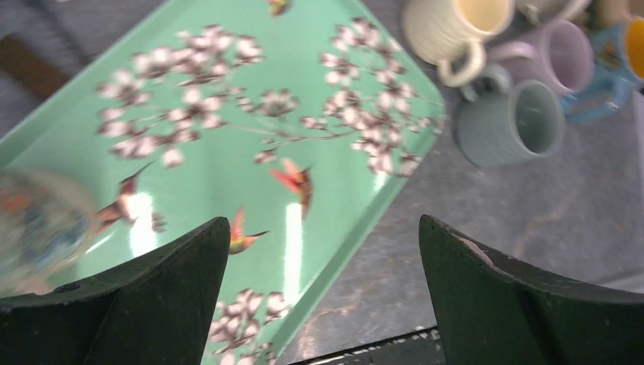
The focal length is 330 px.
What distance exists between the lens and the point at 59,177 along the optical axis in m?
0.276

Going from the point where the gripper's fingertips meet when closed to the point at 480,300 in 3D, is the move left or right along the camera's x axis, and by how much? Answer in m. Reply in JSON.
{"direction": "right", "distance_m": 0.044}

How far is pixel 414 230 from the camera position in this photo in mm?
417

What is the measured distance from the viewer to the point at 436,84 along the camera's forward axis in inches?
17.31

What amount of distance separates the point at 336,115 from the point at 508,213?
0.297 metres

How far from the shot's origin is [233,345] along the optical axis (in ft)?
1.077

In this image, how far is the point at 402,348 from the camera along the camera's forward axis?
40.1 centimetres

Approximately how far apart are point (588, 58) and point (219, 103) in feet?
1.538

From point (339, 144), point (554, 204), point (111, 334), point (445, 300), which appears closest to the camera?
point (111, 334)

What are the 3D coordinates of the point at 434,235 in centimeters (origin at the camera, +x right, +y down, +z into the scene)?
(4.2, 2.0, 12.7)

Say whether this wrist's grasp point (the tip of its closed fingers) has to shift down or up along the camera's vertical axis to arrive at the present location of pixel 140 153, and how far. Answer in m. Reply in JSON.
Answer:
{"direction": "up", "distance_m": 0.046}

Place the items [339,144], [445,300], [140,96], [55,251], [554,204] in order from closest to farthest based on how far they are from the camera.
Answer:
[445,300] < [55,251] < [140,96] < [339,144] < [554,204]

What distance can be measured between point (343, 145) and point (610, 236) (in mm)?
518

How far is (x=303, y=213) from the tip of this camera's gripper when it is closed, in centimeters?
21.3

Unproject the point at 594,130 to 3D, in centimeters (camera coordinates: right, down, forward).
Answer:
(45.8, -9.1, 55.8)

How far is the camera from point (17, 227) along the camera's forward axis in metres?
0.184

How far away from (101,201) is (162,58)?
0.147m

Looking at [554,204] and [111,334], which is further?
[554,204]

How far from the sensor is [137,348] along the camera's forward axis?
0.076 meters

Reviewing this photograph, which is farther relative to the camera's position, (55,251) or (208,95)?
(208,95)

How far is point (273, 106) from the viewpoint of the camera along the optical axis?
35.4 cm

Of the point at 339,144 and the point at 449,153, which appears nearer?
the point at 339,144

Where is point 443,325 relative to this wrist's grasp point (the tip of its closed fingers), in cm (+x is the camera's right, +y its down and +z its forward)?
(4.4, 3.3, -3.0)

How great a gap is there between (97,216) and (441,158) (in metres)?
0.392

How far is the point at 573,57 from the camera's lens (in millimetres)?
440

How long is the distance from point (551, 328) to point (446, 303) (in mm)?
55

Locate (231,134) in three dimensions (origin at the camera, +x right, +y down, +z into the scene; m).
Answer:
(-0.099, -0.051, 0.337)
